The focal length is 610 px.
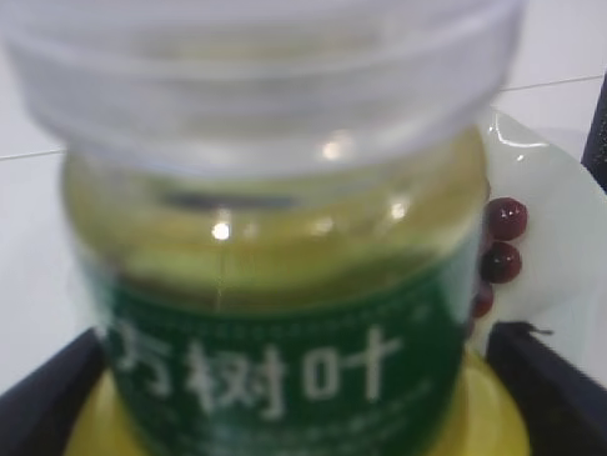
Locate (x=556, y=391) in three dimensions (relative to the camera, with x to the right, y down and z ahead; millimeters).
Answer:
(37, 24, 92)

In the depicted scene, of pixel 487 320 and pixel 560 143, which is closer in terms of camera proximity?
pixel 487 320

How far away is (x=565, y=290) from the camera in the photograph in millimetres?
241

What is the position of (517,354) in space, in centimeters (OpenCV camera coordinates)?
(3.5, 2.1, 10.4)

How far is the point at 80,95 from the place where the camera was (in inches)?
17.13

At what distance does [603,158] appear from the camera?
0.301 meters

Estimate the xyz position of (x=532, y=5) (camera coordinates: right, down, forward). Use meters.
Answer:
(0.218, -0.212, 0.586)

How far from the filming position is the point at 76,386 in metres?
0.097

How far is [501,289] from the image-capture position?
0.266 m

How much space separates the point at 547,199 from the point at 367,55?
0.214 metres

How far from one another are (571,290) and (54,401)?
0.201 m

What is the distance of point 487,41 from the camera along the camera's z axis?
50.9cm

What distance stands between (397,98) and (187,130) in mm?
150

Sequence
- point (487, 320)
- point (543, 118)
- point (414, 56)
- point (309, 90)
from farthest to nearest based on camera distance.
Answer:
point (414, 56)
point (543, 118)
point (309, 90)
point (487, 320)

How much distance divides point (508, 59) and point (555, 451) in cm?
44.2

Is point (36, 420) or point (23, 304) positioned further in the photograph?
point (23, 304)

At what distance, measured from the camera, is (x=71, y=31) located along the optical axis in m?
0.459

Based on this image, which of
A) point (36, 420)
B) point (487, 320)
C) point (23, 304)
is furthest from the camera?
point (23, 304)

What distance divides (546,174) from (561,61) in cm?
25.2

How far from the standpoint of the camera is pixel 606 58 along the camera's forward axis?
0.486 m

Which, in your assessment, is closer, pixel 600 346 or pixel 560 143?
pixel 600 346

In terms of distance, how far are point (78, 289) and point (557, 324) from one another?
0.216 m

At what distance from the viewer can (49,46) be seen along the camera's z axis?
499 millimetres
